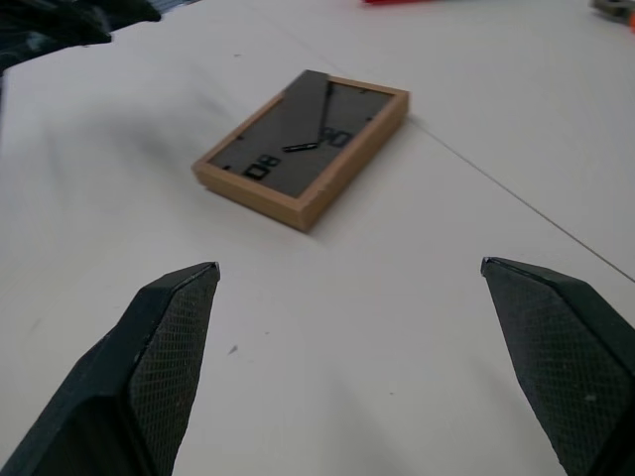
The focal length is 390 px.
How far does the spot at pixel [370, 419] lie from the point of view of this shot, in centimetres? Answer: Approx. 18.0 cm.
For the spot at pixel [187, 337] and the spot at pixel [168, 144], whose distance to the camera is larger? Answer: The spot at pixel [168, 144].
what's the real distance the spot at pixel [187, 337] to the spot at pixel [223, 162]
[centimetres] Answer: Approx. 25.4 cm.
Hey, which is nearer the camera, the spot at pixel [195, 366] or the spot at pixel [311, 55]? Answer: The spot at pixel [195, 366].
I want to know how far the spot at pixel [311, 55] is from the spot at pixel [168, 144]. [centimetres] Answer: Approx. 19.6 cm.
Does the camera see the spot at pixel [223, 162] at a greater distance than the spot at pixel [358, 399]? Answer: Yes.
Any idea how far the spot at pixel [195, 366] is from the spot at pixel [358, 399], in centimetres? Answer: Approx. 12.6 cm.
